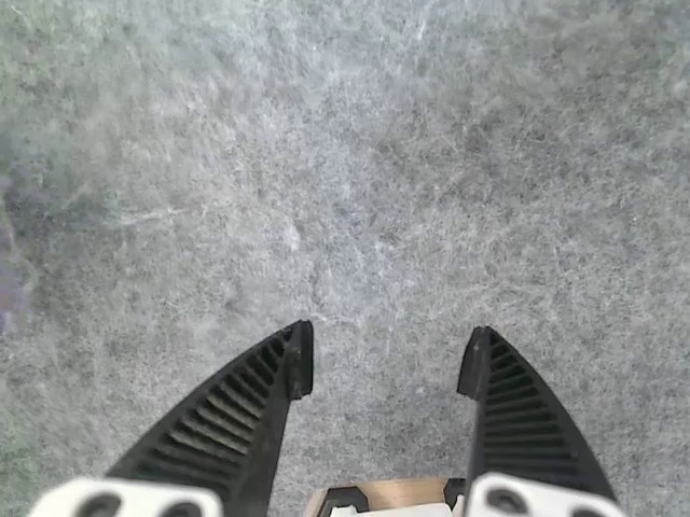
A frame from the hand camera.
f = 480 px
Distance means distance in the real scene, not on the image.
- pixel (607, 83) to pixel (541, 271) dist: 2.8 inches
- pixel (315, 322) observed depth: 7.7 inches
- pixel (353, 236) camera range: 7.4 inches
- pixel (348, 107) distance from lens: 7.0 inches
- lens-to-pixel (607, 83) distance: 6.8 inches
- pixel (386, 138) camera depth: 7.1 inches
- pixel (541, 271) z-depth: 7.4 inches
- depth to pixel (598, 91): 6.8 inches
